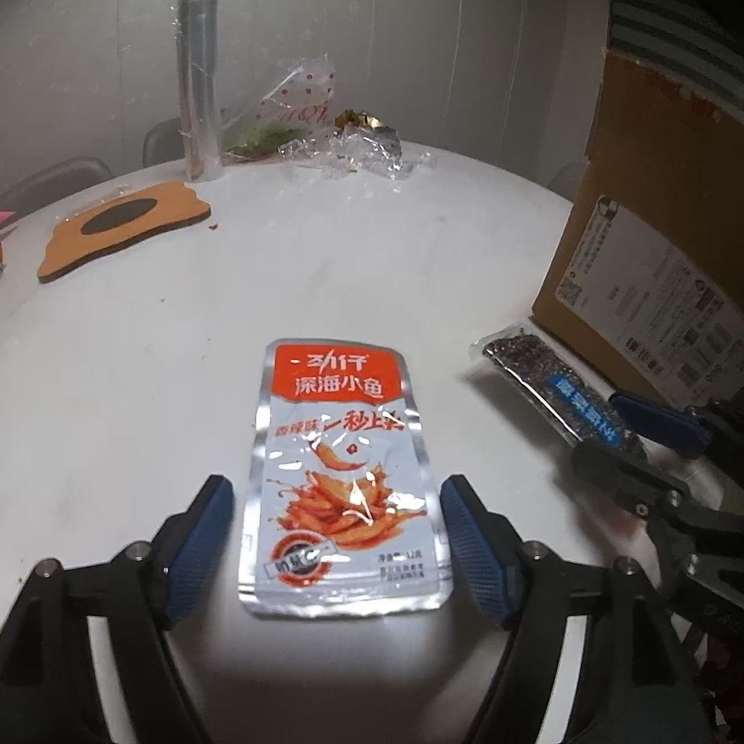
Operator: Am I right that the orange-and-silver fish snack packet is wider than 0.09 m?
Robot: no
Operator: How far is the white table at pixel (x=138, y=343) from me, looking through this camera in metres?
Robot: 0.178
